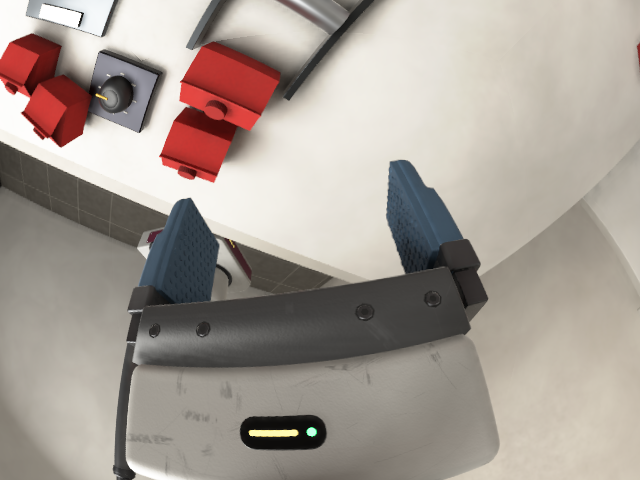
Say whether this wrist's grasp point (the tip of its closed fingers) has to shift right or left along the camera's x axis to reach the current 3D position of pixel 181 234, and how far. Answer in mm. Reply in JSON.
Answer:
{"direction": "left", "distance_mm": 46}

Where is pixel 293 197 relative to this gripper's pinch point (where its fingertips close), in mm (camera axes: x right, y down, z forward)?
(-42, -72, 418)

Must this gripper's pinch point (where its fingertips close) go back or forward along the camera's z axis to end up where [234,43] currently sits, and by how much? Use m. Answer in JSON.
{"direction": "forward", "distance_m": 0.174}

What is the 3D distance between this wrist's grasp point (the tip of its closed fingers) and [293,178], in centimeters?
39.7

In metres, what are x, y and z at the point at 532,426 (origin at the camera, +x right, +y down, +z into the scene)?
(0.926, 0.813, 0.680)

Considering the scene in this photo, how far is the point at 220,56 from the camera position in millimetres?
268

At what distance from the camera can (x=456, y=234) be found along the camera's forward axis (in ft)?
0.267

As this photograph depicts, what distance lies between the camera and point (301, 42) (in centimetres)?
31.6

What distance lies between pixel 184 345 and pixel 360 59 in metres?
0.430

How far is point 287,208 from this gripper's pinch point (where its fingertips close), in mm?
446

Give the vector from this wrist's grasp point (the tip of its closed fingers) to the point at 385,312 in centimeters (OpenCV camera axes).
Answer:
(2.9, 3.4, -6.8)

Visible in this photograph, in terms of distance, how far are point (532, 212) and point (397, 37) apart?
69.3 centimetres

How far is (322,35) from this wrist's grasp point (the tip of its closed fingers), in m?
0.338

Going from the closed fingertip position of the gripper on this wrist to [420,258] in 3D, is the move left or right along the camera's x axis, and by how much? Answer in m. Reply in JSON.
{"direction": "right", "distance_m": 0.050}

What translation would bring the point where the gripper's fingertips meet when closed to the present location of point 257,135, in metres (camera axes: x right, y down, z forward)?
(-0.096, -0.166, 0.301)

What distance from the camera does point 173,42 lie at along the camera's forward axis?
0.280 metres

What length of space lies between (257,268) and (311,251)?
1482 millimetres

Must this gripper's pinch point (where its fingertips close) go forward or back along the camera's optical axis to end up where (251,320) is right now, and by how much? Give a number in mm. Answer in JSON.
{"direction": "back", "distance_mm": 65}

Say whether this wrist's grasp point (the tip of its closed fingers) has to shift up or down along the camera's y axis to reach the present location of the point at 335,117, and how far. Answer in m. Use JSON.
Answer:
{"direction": "up", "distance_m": 0.193}

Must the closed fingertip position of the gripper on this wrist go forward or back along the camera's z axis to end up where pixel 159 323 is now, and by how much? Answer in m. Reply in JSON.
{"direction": "back", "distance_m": 0.063}
